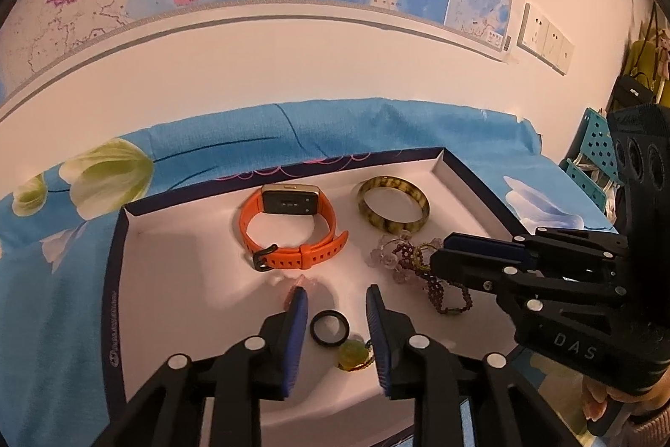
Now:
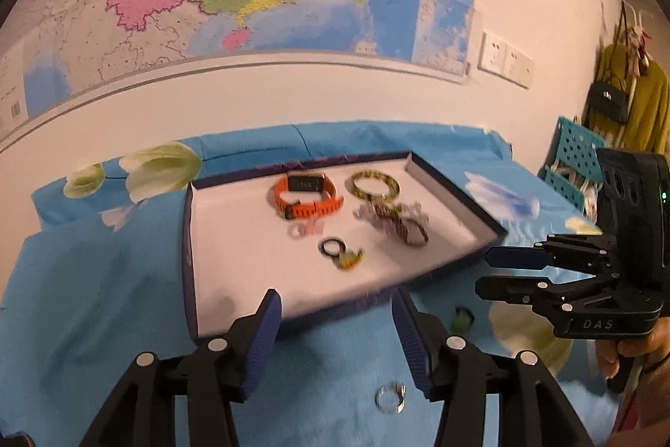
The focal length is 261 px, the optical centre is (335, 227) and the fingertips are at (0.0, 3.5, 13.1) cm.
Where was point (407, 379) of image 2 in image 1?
out of view
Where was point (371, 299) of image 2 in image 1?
[391, 443]
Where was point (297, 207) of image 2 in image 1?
[273, 254]
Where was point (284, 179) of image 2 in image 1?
[258, 197]
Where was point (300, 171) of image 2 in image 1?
[282, 184]
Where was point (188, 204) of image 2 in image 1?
[118, 242]
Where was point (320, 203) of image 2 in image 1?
[310, 246]
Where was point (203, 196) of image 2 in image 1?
[142, 225]
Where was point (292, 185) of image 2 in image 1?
[269, 206]
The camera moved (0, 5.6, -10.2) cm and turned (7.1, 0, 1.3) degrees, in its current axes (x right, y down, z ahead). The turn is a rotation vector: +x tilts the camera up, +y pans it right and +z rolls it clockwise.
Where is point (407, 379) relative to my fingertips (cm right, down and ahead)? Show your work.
Same point in image 1: out of view, so can't triangulate
Depth ≈ 14.9 cm
Right of the camera ≈ 4.8 cm
Down from the camera ≈ 10.3 cm
From the fingertips = (right, down, depth) − fingertips = (4.8, 10.3, 14.9) − (0.0, 3.5, 13.1) = (4.8, 6.8, 1.8) cm
Would the fingertips close on that exact spot? no
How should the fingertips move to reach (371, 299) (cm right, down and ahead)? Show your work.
Same point in image 1: (391, 443)
Lens distortion: too large to triangulate
Depth ≈ 17.5 cm
Right of the camera ≈ 2.5 cm
Down from the camera ≈ 5.0 cm
From the fingertips = (right, down, depth) − fingertips = (2.5, 5.0, 17.5) − (0.0, 3.5, 13.1) = (2.5, 1.5, 4.4) cm
Would the fingertips close on that exact spot? no
